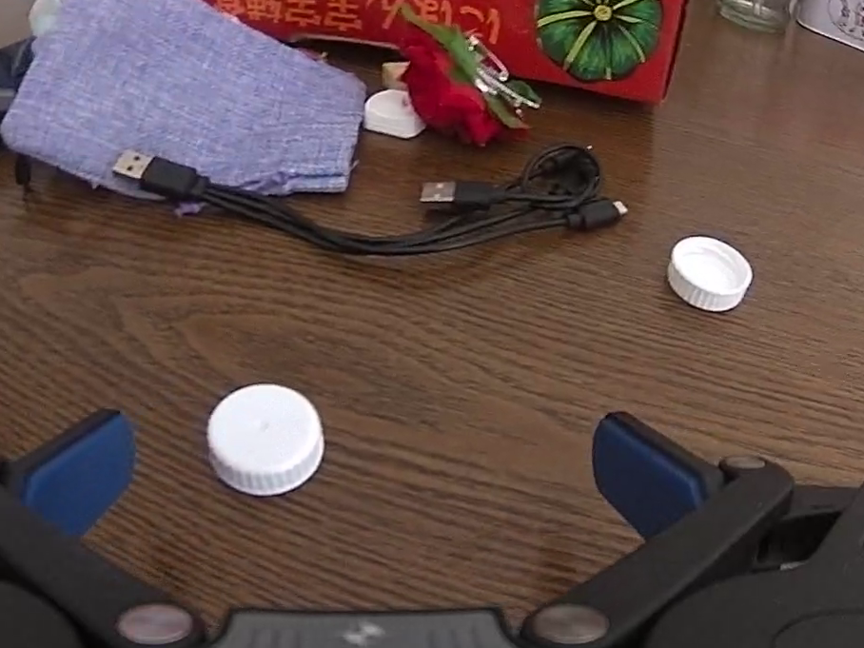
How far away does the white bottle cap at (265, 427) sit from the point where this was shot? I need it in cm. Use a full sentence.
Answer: The distance from the camera to the white bottle cap at (265, 427) is 17.6 centimeters.
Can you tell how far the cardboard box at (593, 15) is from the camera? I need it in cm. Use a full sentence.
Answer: The range from the camera to the cardboard box at (593, 15) is 29.9 centimeters.
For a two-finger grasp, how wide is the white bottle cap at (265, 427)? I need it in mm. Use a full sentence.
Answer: The true width of the white bottle cap at (265, 427) is 29 millimeters.
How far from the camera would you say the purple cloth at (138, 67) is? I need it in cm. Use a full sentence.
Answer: In this image, the depth of the purple cloth at (138, 67) is roughly 27.4 centimeters.
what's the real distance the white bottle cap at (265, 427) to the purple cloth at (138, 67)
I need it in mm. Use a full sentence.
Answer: The segment joining the white bottle cap at (265, 427) and the purple cloth at (138, 67) has a length of 170 millimeters.
